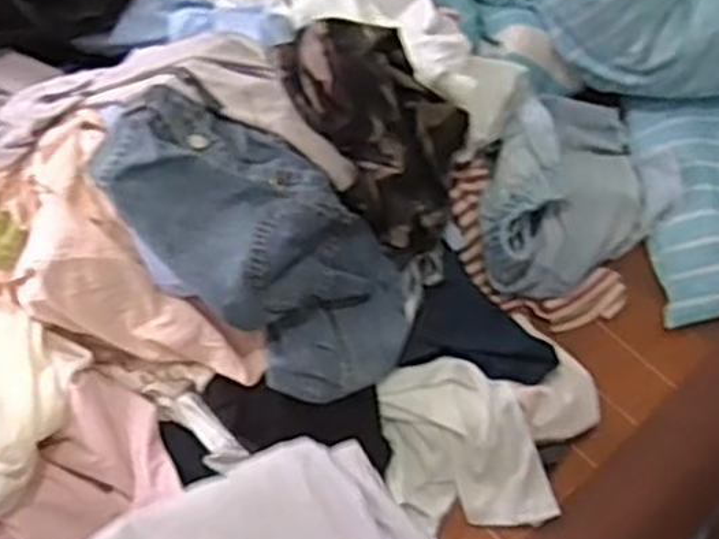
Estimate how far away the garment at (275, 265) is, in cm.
81.9
